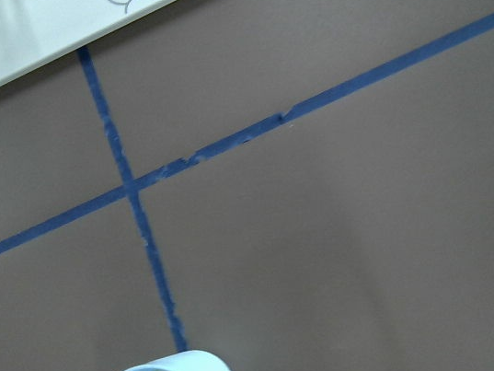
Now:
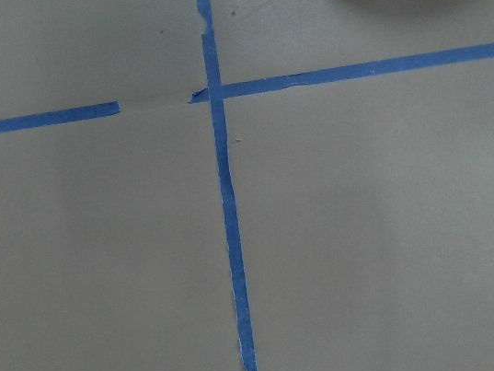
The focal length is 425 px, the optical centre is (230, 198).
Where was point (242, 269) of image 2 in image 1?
out of view
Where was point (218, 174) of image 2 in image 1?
out of view
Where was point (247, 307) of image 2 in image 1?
out of view
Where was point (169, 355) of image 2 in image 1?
out of view
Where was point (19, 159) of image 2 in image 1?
[449, 84]
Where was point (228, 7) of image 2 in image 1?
out of view
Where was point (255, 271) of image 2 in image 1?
out of view
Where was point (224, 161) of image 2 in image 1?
out of view
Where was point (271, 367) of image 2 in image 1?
out of view
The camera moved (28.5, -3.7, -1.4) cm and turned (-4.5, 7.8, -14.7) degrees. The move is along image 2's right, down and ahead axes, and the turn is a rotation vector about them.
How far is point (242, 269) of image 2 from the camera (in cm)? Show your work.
Same point in image 1: out of view, so can't triangulate
Estimated depth ≈ 30.2 cm
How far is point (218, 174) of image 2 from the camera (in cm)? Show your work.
Same point in image 1: out of view, so can't triangulate
Estimated depth ≈ 30.8 cm
